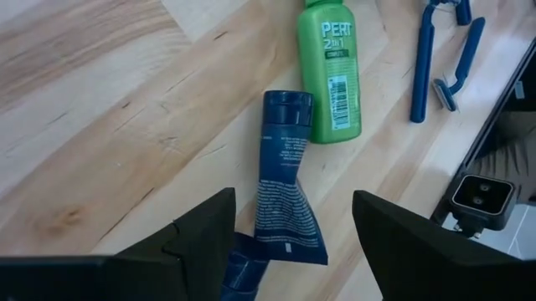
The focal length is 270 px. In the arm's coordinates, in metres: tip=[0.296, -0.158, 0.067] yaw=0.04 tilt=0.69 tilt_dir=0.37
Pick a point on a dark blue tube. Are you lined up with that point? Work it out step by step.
Dark blue tube: at (285, 195)
Spot straight below the gripper: (226, 175)
Error right in the picture ≈ 0.021 m
Error up in the picture ≈ -0.009 m
Picture right, in the arm's axes = (cos(yaw), sin(yaw)) = (cos(0.04), sin(0.04)) = (0.999, 0.040)
Picture up, in the arm's axes = (-sin(yaw), cos(yaw)) = (-0.040, 0.999)
Move = error right · picture right + error up · picture up = 0.021 · (0.999, 0.040) + (-0.009) · (-0.040, 0.999) = (0.021, -0.008) m
Goal = tip + move = (0.296, -0.158) + (0.021, -0.008) = (0.317, -0.166) m
Length of the move = √(0.021² + (-0.008)²) = 0.022 m
Lined up (within 0.02 m)? 0.022 ≥ 0.02, so no
